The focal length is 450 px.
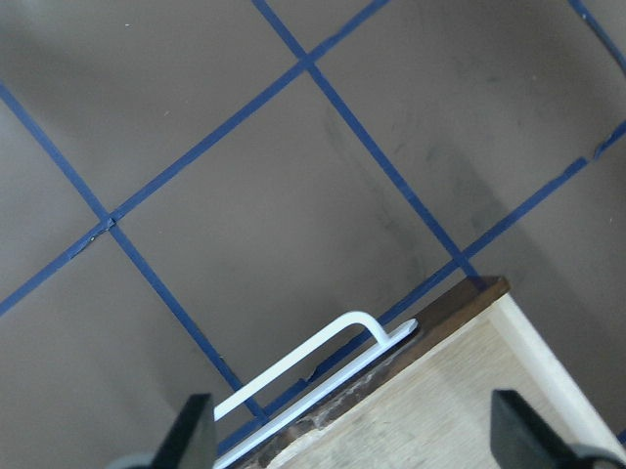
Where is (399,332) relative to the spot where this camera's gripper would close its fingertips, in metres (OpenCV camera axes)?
(0.042, 0.006, 0.135)

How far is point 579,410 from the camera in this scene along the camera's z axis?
0.286m

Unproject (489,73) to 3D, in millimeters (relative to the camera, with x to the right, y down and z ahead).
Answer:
(164, -152, 434)

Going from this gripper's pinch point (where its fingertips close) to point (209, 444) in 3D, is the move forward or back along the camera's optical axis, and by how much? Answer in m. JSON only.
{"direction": "back", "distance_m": 0.022}

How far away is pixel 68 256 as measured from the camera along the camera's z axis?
43.3 cm

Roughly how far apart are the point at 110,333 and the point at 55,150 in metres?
0.183

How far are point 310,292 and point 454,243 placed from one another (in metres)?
0.147

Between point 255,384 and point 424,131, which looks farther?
point 424,131

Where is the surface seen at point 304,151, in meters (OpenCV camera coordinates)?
(-0.013, -0.077, 0.434)

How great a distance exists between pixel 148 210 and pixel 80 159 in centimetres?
8.1

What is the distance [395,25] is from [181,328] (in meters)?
0.357

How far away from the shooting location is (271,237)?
436 mm

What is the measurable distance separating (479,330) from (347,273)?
0.470ft

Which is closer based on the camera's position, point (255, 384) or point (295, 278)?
point (255, 384)

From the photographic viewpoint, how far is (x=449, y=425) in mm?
325

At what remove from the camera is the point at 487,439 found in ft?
1.061

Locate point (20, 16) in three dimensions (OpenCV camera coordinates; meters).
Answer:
(-0.285, -0.206, 0.428)

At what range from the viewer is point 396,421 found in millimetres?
328

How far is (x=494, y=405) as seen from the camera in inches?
5.60

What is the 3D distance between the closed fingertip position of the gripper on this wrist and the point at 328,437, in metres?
0.193

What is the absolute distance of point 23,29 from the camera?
1.406ft

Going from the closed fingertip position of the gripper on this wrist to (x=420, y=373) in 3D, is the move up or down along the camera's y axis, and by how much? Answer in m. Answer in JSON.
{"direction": "down", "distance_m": 0.044}

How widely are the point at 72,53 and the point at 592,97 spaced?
501mm

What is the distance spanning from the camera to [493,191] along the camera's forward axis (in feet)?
1.434
